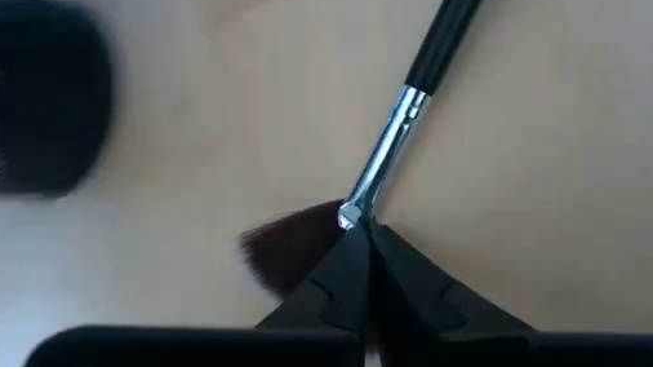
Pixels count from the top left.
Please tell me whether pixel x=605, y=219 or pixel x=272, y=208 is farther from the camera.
Pixel x=272, y=208
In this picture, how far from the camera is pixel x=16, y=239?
17.0 centimetres
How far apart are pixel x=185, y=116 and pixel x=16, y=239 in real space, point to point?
9.8 centimetres
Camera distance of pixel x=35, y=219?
16.6 centimetres
